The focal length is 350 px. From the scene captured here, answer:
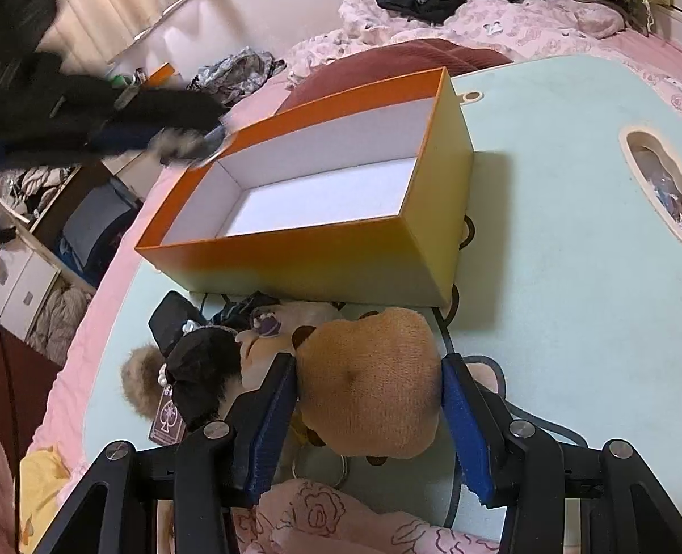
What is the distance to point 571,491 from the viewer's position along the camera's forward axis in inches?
2.20

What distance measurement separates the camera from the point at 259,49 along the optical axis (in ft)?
3.973

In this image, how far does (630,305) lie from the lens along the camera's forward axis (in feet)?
0.382

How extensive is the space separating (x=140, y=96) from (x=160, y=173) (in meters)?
1.451

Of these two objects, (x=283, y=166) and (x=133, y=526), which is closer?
(x=133, y=526)

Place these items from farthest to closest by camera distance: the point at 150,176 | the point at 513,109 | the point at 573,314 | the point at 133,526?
the point at 150,176 > the point at 513,109 > the point at 573,314 > the point at 133,526

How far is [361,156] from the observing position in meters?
0.257

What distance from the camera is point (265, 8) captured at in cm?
105.7

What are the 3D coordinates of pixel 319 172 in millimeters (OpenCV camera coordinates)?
(-19, -89, 289)

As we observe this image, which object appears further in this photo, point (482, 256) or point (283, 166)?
point (283, 166)

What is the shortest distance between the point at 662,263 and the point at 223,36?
1584mm

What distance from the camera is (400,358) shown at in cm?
10.9

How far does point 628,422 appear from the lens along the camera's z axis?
0.093m

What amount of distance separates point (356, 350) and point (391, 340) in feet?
0.041

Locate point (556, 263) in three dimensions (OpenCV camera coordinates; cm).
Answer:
(10.6, -0.6, 14.9)

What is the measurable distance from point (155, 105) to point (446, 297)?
0.499 feet

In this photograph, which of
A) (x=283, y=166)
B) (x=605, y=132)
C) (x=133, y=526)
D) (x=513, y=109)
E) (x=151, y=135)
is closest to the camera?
(x=133, y=526)

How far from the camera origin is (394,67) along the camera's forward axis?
0.320 m

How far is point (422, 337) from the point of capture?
11.2cm

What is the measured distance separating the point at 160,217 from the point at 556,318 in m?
0.316

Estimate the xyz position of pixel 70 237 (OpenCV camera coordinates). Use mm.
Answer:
(-1341, -186, 1335)

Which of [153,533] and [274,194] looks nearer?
[153,533]

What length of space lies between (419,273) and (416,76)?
13.0 centimetres
